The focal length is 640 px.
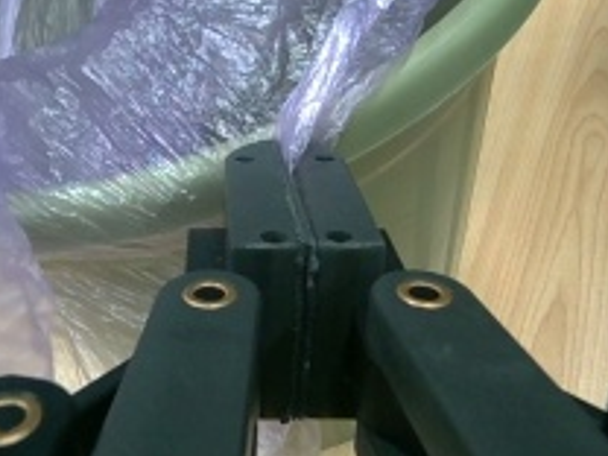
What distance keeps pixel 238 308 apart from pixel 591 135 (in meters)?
0.325

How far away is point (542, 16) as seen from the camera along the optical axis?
417 mm

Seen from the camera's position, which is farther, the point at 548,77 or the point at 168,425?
the point at 548,77

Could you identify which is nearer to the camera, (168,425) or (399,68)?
(168,425)

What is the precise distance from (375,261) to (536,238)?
10.04 inches

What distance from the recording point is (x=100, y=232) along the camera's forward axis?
0.121 m

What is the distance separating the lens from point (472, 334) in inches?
2.80

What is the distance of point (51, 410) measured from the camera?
59 millimetres

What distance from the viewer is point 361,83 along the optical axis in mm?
119

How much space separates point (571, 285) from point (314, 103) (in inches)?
8.76

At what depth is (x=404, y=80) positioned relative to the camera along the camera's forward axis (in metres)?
0.120

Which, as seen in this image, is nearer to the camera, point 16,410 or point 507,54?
point 16,410

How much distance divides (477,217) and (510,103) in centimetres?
8.6

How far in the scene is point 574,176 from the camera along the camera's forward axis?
1.104 feet

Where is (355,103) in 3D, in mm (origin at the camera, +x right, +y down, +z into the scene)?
(9, -23, 119)

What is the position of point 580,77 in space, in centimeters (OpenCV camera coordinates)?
(15.7, -8.7, 37.7)

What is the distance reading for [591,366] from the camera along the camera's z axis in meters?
0.278

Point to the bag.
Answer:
[54, 57]
